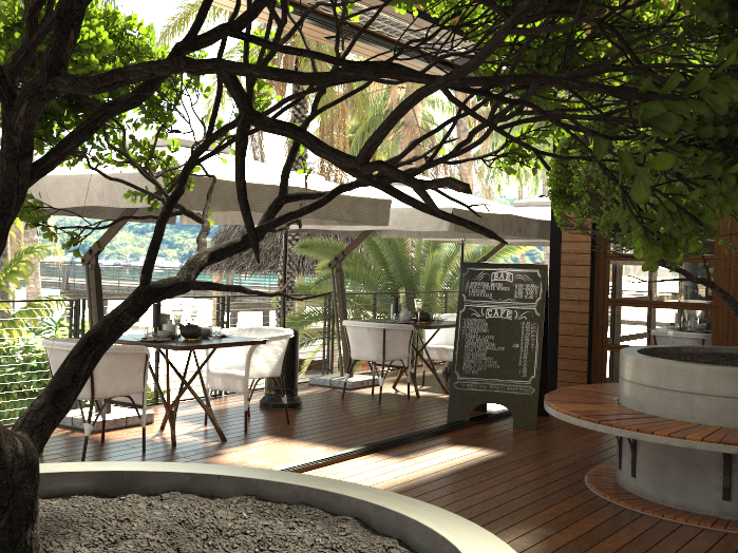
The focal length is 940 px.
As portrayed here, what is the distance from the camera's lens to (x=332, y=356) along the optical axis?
10703 mm

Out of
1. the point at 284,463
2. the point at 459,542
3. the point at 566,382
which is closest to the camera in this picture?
the point at 459,542

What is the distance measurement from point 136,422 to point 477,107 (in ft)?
20.0

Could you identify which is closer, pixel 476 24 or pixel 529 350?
pixel 476 24

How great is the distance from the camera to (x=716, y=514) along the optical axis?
206 inches

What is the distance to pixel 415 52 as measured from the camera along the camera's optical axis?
7019 mm

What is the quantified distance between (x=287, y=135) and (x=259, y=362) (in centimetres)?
674

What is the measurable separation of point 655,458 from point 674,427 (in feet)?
1.58

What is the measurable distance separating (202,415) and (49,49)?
732 cm

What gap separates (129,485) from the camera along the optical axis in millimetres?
2315

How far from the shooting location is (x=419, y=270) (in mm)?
16148

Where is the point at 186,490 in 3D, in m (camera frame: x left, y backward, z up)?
(0.45, -2.32, -0.53)

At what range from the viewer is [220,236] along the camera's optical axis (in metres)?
27.3

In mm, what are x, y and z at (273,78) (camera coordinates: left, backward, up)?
(82, -804, 171)

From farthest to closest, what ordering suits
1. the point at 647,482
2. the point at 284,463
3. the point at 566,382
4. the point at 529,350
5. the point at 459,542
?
the point at 566,382 > the point at 529,350 > the point at 284,463 > the point at 647,482 > the point at 459,542

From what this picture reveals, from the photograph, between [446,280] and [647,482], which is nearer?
[647,482]

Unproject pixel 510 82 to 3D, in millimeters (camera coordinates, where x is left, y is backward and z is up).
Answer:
(-109, -724, 150)

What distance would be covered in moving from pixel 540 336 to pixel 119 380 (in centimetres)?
360

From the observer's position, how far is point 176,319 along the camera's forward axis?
678 cm

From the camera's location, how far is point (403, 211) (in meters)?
8.51

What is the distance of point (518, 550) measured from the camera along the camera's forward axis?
4.56 meters

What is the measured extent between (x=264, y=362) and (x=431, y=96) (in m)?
43.1

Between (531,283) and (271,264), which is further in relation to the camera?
(271,264)
